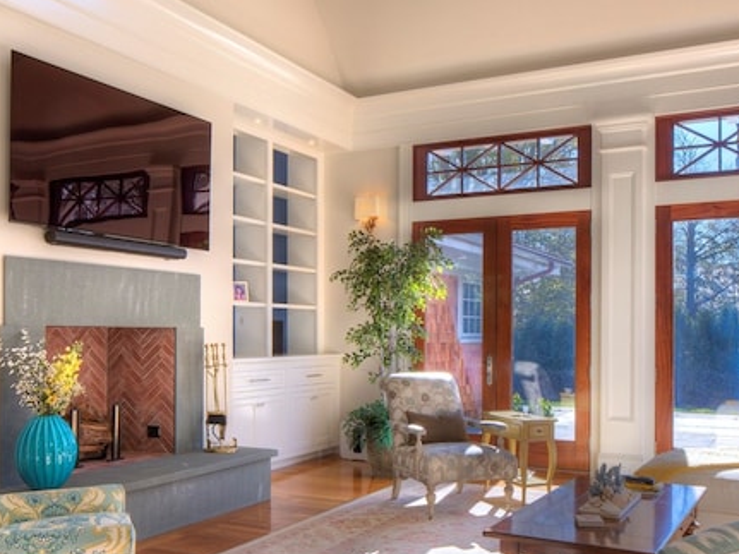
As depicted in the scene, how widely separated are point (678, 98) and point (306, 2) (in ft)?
10.2

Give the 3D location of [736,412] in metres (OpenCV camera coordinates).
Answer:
(2.74, 1.01, 5.36)

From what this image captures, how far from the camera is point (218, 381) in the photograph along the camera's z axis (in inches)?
219

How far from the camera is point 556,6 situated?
18.7 ft

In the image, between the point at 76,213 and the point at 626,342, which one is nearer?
the point at 76,213

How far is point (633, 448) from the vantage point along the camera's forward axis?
18.4 ft

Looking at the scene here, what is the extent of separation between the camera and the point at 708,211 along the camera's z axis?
5.55 metres

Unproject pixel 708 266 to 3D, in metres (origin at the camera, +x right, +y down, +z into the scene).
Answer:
(2.59, -0.08, 5.53)

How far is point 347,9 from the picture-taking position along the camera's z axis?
6317 millimetres

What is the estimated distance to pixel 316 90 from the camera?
6506 millimetres

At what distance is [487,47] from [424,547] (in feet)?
13.5

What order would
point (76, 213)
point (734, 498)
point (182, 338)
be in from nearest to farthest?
point (734, 498) → point (76, 213) → point (182, 338)

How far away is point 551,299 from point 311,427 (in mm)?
2374

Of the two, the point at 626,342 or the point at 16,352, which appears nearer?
the point at 16,352

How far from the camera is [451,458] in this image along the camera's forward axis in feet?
15.0

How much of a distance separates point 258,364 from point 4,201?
2.38 meters

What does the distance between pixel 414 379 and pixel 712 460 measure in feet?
6.47

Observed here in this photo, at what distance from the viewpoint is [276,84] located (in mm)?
6159

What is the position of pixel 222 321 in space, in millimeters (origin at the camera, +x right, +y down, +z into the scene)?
(-1104, 339, 5619)

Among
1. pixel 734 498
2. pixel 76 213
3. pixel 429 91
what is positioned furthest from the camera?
pixel 429 91

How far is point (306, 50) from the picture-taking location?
21.3 ft

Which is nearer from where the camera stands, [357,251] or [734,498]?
[734,498]

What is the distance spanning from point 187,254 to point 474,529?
273 cm
